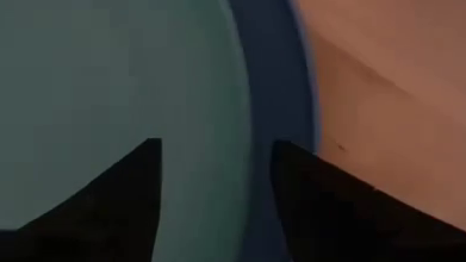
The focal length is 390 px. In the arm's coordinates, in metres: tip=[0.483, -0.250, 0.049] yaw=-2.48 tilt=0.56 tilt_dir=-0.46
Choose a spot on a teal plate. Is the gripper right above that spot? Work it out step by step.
Teal plate: at (23, 41)
Spot straight below the gripper: (244, 158)
Gap right in the image ~ -0.097 m
Gap up in the image ~ 0.051 m
Image right, in the arm's axes = (cos(yaw), sin(yaw)) = (cos(-2.48), sin(-2.48)) = (-0.789, -0.614)
Image up, in the arm's axes = (-sin(yaw), cos(yaw)) = (0.614, -0.789)
Move = gap right * image right + gap up * image up = -0.097 * (-0.789, -0.614) + 0.051 * (0.614, -0.789) = (0.108, 0.019) m
New position = tip + move = (0.483, -0.250) + (0.108, 0.019) = (0.591, -0.231) m
Length of the move = sqrt(0.108**2 + 0.019**2) = 0.110 m
Lined up (within 0.02 m)? 0.110 >= 0.02, so no
